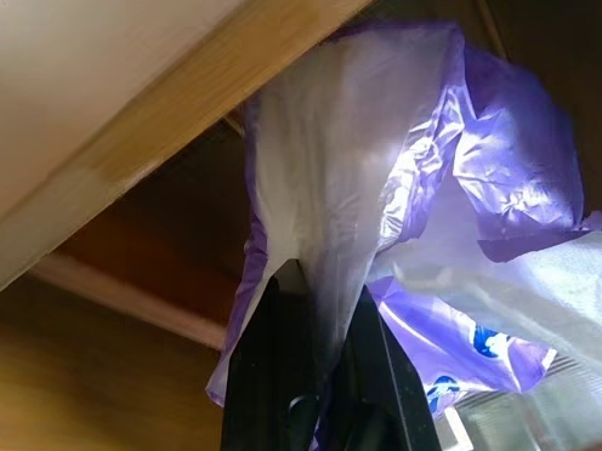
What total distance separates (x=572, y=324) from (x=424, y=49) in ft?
0.252

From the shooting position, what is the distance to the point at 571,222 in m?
0.125

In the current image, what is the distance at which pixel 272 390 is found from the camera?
0.068 m

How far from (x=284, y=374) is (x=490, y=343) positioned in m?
0.086

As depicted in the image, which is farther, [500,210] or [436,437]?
[500,210]

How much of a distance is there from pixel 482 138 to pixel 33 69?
93mm

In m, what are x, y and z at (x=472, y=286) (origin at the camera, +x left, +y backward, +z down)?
(-0.041, -0.116, 0.015)

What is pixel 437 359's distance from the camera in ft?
0.428

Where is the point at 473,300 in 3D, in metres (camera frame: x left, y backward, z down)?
(-0.042, -0.117, 0.018)

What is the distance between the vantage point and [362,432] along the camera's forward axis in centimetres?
7.0

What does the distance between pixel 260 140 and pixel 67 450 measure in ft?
0.656

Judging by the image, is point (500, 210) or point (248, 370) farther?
point (500, 210)

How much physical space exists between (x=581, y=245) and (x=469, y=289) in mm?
30

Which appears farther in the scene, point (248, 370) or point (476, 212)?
point (476, 212)

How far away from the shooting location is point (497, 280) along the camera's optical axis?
0.383 ft

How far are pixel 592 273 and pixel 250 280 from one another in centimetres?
8.5

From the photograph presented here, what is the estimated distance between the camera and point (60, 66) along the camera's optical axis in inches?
3.32

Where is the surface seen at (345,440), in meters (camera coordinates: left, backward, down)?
(-0.007, -0.072, 0.033)

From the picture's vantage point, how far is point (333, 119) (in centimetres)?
9.0

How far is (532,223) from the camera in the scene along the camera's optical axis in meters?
0.122

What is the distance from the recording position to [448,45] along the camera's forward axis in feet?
0.302
